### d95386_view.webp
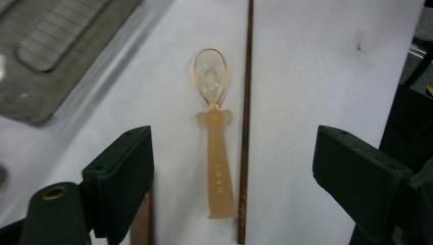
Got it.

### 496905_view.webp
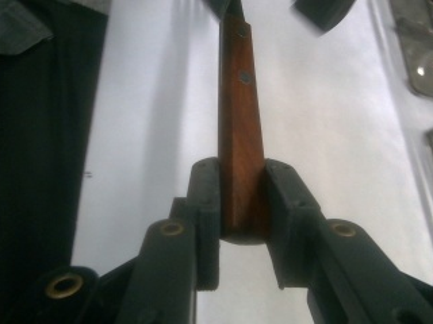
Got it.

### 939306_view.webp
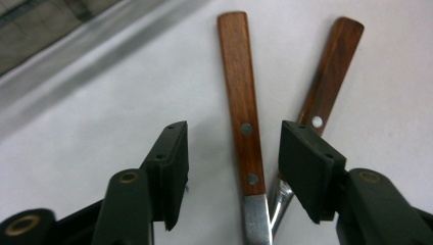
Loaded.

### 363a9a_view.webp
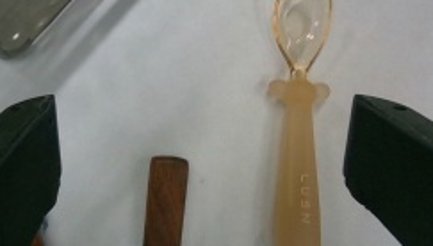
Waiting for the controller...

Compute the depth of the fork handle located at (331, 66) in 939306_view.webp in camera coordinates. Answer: Roughly 123 millimetres from the viewpoint.
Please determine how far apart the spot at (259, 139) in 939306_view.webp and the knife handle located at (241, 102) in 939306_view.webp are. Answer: Around 22 millimetres.
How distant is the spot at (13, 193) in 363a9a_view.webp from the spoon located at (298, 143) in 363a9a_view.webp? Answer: I get 128 millimetres.
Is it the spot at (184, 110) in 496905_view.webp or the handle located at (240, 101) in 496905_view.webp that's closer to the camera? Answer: The handle located at (240, 101) in 496905_view.webp.
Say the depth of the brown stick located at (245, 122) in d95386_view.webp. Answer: I'd estimate 183 millimetres.
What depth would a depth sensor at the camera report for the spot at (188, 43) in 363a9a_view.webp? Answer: Maybe 183 millimetres.
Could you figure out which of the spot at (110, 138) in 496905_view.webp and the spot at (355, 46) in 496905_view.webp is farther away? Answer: That's the spot at (355, 46) in 496905_view.webp.
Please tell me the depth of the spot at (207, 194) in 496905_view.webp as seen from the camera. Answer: Roughly 72 millimetres.
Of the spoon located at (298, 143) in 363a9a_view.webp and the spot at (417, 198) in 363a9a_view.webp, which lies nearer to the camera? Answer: It looks like the spot at (417, 198) in 363a9a_view.webp is nearer.
